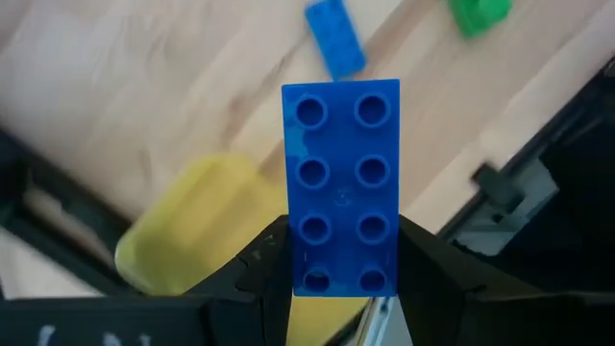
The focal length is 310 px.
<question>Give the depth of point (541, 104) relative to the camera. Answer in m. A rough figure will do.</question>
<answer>Its depth is about 0.31 m.</answer>
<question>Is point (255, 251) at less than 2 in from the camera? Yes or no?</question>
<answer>No</answer>
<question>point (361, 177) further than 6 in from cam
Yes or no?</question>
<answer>No</answer>
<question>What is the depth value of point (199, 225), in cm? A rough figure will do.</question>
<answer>The depth is 32 cm.</answer>
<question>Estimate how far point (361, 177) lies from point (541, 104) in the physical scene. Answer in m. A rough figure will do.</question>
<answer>I'd say 0.31 m.</answer>
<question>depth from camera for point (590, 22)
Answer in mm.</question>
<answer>That's 290 mm.</answer>
